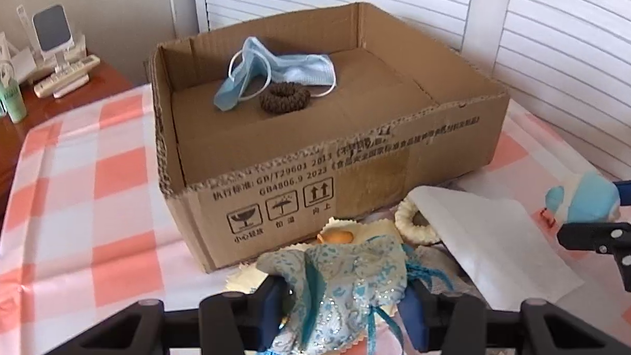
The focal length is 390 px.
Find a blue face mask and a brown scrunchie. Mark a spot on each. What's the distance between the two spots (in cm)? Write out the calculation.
Blue face mask: at (309, 70), depth ≈ 39.2 cm
Brown scrunchie: at (280, 98), depth ≈ 34.9 cm
Offset in the image plane ≈ 4.6 cm
Depth offset = 39.2 - 34.9 = 4.3 cm
Distance = √(offset in the image plane² + depth offset²) = √(4.6² + 4.3²) = 6.3 cm
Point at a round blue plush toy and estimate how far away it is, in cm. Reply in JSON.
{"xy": [584, 198], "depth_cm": 20.6}
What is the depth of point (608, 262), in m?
0.25
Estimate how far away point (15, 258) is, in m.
0.23
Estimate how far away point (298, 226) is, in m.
0.25
